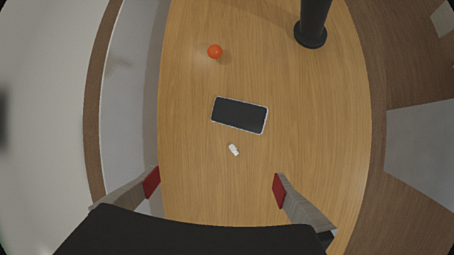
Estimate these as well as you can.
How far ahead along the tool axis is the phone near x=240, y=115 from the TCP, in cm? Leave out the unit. 28.5
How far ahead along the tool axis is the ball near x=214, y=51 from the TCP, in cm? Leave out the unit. 31.6
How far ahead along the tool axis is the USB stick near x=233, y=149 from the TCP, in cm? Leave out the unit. 27.2
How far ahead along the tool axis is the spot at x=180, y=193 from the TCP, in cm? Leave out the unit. 30.7
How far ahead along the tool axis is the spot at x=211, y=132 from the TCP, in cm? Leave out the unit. 31.2
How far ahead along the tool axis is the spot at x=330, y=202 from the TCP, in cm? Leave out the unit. 15.8
